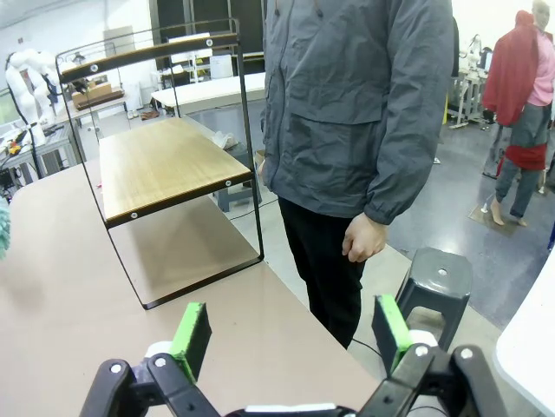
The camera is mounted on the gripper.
**From the camera, how far is the person at x=355, y=96? Roughly is fine.**
0.5 m.

**What's the length of the vector from pixel x=236, y=223 to the person at x=355, y=96? Roughly is fine.**
1.7 m.

**what's the real distance pixel x=336, y=34 to pixel x=429, y=184
Roughly is fine.**
2.3 m.

**Guess how far pixel x=390, y=272 is from the lens. Roughly is fine.**
1.6 m.

**Is pixel x=525, y=195 at less than 1 m from the camera?**
No.

